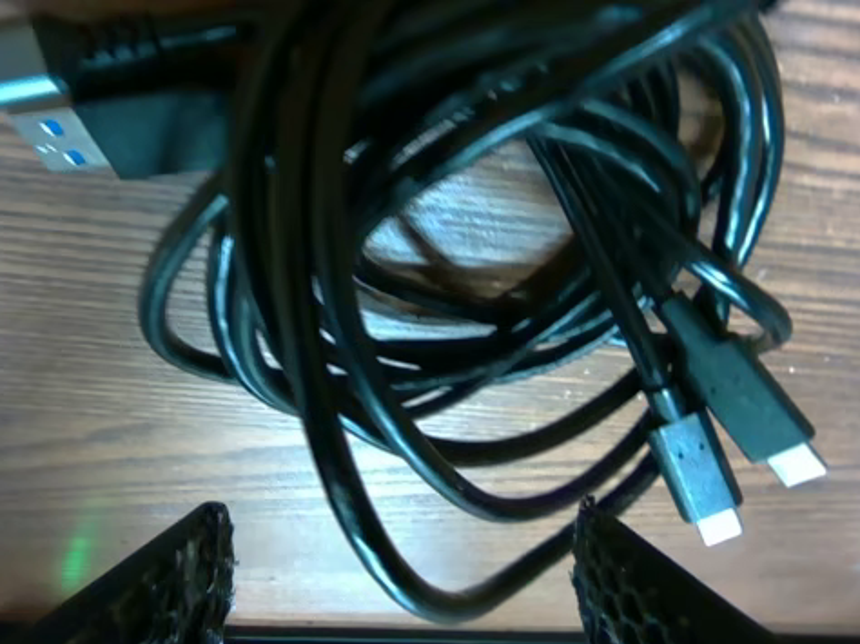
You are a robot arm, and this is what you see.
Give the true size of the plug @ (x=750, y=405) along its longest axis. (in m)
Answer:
0.041 m
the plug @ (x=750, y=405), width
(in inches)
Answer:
0.5 in
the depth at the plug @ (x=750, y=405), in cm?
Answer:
10.5 cm
